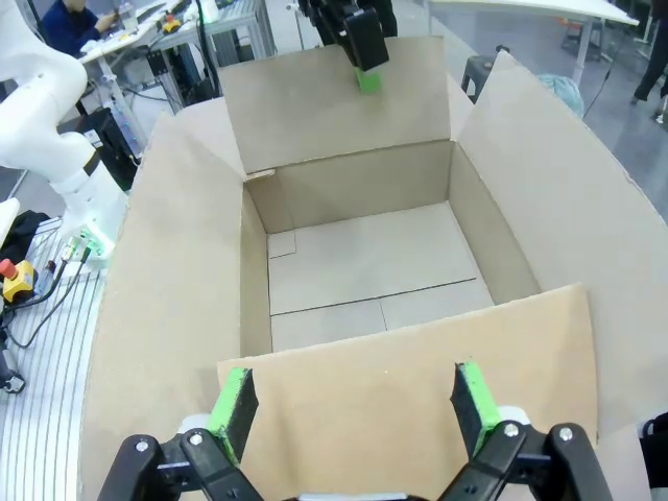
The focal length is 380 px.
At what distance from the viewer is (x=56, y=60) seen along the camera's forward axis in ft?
1.49

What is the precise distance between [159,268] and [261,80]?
23.9 centimetres

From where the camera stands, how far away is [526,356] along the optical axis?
0.665 feet

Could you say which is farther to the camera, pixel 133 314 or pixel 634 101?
pixel 634 101

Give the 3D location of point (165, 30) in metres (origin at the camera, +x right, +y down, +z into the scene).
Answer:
(-0.906, -1.227, 1.605)

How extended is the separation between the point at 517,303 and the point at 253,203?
0.34 meters

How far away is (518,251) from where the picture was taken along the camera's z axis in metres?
0.31

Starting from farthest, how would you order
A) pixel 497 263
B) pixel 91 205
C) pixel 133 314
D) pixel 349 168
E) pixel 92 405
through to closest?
pixel 91 205 > pixel 349 168 > pixel 497 263 > pixel 133 314 > pixel 92 405

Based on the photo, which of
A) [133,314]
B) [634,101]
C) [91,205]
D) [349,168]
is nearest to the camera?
[133,314]

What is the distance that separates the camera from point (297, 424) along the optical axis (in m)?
0.20

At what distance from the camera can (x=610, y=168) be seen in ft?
0.68

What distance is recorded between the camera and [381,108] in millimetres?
391

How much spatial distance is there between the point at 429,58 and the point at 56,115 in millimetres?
591

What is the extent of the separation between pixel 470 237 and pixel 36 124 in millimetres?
662

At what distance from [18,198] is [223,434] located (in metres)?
3.37

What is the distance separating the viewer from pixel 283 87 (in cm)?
37.2

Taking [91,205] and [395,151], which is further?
[91,205]

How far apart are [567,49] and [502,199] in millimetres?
3482

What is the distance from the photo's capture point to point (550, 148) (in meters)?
0.26

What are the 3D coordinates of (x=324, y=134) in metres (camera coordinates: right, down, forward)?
(-0.012, -0.141, 0.404)

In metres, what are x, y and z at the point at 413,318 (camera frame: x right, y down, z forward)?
(0.083, 0.062, 0.390)

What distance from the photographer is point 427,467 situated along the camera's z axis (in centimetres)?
19.3
